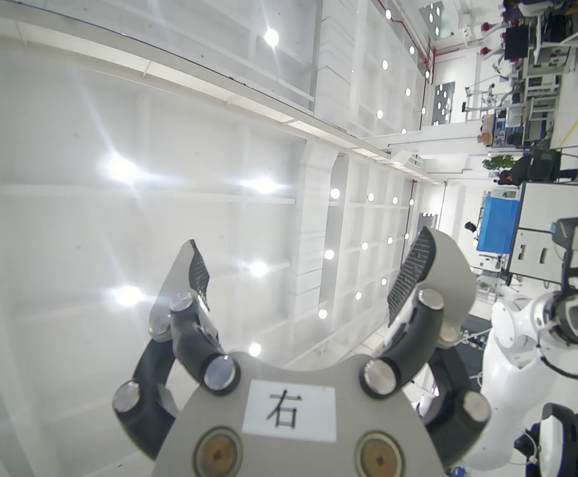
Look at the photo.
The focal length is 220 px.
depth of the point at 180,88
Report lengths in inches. ~105.3 in
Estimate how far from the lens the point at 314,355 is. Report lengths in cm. ~530.7 cm
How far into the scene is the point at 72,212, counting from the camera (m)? ~2.541 m
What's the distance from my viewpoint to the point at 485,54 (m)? ~3.728 m
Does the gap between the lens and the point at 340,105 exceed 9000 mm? no
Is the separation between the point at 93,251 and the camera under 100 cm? no
